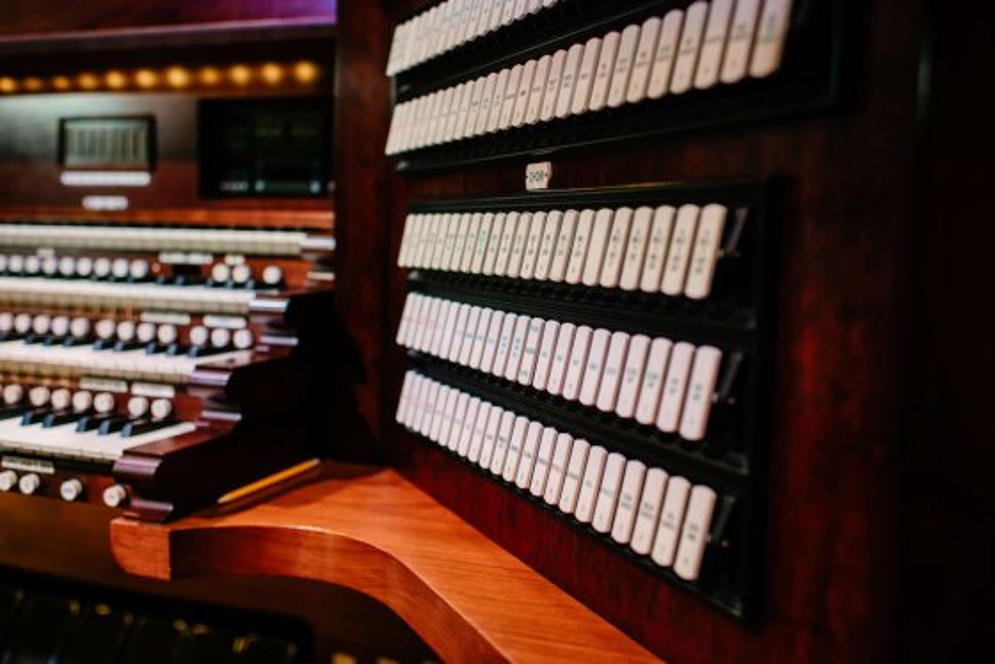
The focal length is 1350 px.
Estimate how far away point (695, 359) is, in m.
0.929
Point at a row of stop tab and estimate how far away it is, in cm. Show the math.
Position in the image: (573, 361)
Endpoints: (402, 318), (715, 396)
Apparent size = √((715 − 402)² + (396 − 318)²) = 323 px
Real size ≈ 25.0 cm
Distance from the camera = focal length × real size ÷ apparent size = 1350 × 25.0 ÷ 323 = 104.5 cm
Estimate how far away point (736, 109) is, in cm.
91.0
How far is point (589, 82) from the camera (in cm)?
104.4
